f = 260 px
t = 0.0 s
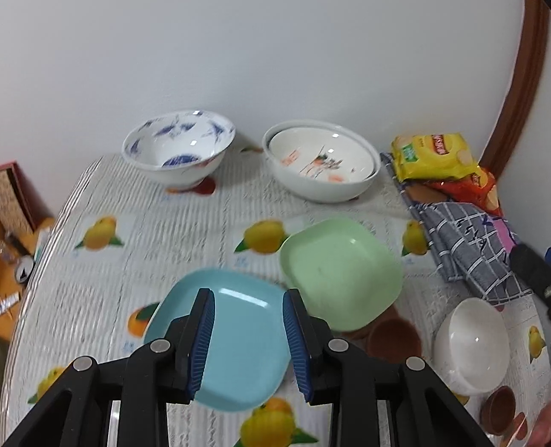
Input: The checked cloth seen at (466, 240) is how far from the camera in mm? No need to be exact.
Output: approximately 316 mm
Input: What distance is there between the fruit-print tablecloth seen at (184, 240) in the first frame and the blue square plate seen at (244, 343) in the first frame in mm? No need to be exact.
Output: approximately 164 mm
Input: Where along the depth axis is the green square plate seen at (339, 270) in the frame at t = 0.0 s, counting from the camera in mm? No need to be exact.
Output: approximately 333 mm
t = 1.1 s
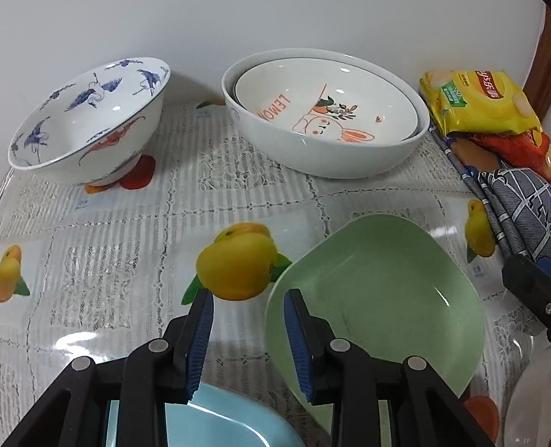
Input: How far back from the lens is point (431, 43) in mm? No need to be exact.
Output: approximately 265 mm
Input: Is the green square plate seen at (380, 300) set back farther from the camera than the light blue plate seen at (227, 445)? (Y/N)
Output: Y
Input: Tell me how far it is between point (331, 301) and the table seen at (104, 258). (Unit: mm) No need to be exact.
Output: approximately 178 mm
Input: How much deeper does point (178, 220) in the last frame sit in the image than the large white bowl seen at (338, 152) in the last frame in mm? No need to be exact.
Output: approximately 31 mm
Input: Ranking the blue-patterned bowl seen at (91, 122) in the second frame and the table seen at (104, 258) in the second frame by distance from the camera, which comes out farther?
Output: the blue-patterned bowl
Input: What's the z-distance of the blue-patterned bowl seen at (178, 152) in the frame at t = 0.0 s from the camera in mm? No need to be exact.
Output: approximately 442 mm
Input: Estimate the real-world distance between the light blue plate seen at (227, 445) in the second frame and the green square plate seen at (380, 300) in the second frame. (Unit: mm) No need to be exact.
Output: approximately 138 mm
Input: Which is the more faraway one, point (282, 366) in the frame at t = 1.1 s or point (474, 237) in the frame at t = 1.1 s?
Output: point (474, 237) in the frame at t = 1.1 s
